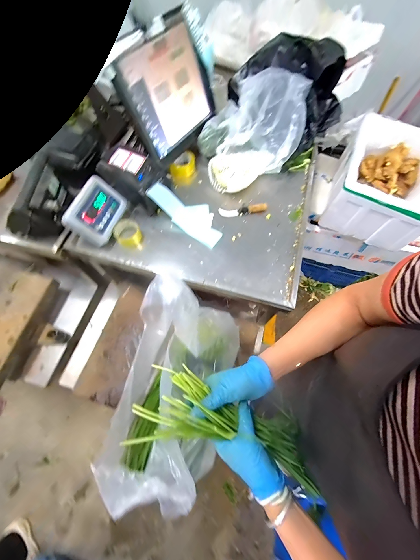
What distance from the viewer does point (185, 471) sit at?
0.480 m

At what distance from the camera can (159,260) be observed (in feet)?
2.591

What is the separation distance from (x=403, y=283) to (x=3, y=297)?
4.060 feet

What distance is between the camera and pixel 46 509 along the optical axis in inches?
40.81

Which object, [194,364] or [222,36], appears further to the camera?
[222,36]

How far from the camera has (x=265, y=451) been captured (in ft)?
1.114

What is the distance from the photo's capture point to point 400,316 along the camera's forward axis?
255mm

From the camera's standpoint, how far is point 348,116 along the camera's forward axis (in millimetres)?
1947

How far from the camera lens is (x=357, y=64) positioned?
1.100 metres

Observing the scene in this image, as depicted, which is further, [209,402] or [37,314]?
[37,314]

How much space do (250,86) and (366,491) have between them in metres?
1.110

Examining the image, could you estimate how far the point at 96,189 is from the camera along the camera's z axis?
75.9 cm

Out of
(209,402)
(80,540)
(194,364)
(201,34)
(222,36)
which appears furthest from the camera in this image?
(222,36)

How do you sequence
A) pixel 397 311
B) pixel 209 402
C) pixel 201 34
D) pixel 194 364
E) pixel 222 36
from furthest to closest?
pixel 222 36 > pixel 201 34 > pixel 194 364 > pixel 209 402 > pixel 397 311

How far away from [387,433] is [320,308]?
8.07 inches

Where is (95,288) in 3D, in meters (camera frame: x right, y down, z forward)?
(-0.545, 0.046, 1.061)

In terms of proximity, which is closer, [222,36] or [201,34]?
[201,34]

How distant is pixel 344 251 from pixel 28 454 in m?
1.946

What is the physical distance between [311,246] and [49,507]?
1.870 meters

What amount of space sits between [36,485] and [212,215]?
1572mm

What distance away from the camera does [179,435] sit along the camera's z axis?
0.336 meters

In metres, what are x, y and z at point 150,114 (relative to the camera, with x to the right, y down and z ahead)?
(-0.201, -0.559, 0.778)

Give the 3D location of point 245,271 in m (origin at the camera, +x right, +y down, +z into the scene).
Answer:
(0.124, -0.025, 0.746)
